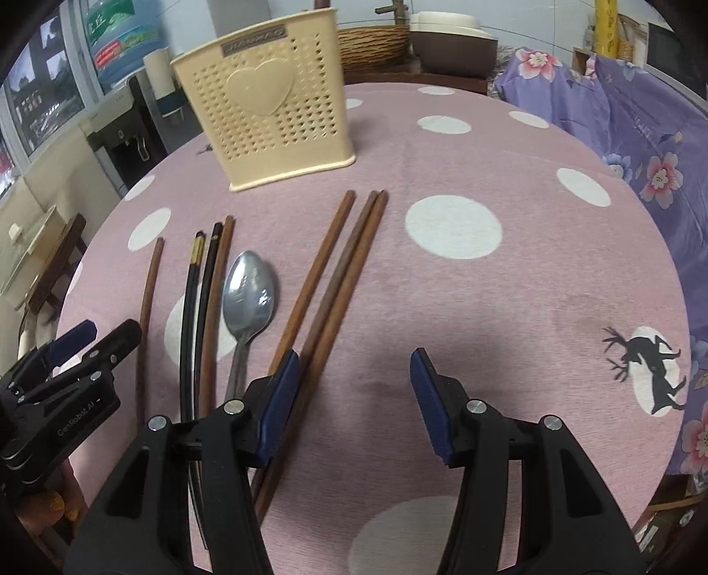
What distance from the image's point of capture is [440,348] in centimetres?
13.1

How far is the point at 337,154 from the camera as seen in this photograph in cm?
23.6

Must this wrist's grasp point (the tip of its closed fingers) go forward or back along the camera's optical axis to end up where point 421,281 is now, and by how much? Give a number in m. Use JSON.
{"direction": "forward", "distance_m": 0.027}

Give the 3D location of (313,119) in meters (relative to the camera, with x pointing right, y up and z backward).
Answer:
(-0.036, 0.144, -0.203)

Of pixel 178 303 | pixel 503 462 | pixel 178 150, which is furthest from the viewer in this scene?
pixel 178 150

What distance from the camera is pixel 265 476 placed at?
10.0cm

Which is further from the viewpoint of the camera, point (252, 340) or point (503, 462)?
point (252, 340)

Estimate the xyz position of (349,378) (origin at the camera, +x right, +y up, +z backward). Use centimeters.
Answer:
(-0.3, -4.6, -12.8)

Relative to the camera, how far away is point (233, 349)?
0.145m

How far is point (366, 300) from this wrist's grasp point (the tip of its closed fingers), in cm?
3.7

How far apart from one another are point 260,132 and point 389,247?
15.8 cm

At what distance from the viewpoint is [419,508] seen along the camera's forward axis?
8.6cm

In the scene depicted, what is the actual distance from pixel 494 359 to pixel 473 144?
0.244m

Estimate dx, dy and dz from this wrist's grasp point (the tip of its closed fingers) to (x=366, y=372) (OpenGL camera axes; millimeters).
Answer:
(5, -6, 0)

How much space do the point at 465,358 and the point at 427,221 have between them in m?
0.102

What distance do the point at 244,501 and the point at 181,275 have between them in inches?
7.68

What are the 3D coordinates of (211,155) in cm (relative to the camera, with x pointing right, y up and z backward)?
(-21.7, 19.7, -33.8)

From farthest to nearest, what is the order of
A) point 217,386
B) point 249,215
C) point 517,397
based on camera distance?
point 249,215
point 217,386
point 517,397

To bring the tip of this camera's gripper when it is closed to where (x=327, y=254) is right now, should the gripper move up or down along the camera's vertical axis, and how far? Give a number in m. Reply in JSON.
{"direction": "up", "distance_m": 0.057}

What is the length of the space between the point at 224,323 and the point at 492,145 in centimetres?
31.5

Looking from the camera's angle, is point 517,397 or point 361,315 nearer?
point 517,397

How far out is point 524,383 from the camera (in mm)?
111

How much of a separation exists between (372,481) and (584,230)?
0.780 feet

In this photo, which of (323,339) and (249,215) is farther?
(249,215)

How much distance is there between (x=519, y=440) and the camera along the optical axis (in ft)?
0.205

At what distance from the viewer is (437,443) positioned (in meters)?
0.073

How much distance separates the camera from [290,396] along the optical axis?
101 mm
